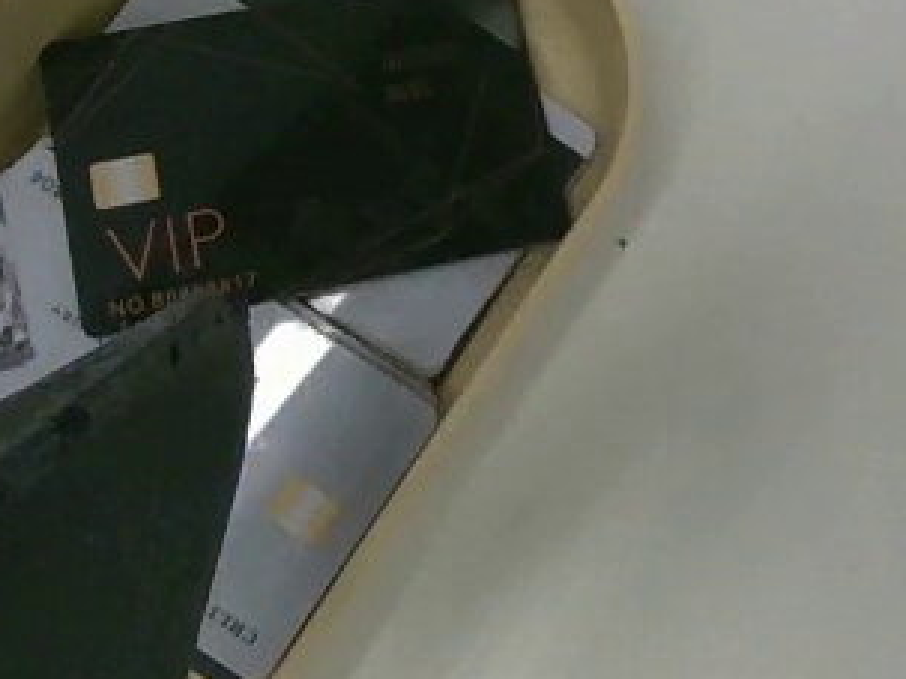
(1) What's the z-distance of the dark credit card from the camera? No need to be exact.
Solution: 23 centimeters
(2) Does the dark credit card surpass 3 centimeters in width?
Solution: Yes
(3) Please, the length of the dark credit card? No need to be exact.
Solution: 8 centimeters
